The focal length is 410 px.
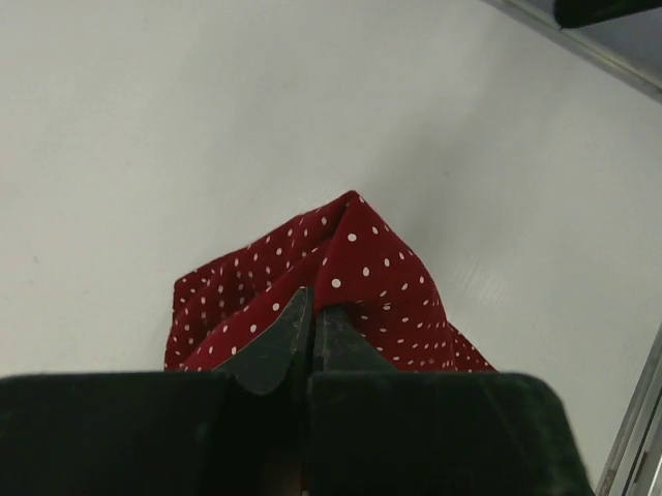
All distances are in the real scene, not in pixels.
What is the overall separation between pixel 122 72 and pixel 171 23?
0.226 ft

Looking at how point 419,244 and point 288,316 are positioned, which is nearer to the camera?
point 288,316

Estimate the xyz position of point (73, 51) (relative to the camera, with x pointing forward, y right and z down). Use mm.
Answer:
(365, -240, -188)

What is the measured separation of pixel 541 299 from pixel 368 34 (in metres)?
0.305

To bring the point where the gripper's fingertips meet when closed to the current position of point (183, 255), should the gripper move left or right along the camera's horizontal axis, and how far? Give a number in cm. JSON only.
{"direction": "left", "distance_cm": 12.0}

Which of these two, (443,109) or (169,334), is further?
(443,109)

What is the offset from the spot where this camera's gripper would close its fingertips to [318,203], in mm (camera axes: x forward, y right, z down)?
(208, -8, -62)

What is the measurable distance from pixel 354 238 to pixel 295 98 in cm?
27.7

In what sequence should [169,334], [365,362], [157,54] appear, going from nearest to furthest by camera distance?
1. [365,362]
2. [169,334]
3. [157,54]

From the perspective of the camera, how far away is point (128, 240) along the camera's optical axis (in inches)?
13.15

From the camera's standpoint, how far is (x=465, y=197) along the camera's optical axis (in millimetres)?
373

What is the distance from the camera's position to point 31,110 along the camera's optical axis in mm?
349

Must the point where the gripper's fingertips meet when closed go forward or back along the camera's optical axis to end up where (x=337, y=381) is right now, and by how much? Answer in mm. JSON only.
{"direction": "back", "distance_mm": 117}

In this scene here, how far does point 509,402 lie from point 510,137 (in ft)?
1.351

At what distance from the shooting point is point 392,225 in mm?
361

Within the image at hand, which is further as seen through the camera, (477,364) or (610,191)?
(610,191)

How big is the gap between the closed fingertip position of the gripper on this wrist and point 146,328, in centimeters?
22.8

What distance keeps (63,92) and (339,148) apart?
25.4cm

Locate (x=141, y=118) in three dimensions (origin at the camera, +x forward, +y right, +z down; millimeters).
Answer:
(358, -173, -123)

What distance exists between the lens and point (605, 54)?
0.416 meters

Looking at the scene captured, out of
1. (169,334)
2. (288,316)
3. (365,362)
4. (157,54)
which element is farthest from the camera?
(157,54)

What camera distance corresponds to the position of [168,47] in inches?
14.78

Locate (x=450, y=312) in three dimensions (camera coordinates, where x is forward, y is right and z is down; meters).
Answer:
(0.350, 0.102, 0.051)

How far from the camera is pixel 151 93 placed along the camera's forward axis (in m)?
0.364

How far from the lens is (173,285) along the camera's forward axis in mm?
329

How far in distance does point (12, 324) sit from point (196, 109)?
0.763 ft

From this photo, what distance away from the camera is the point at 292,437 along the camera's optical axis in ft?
0.199
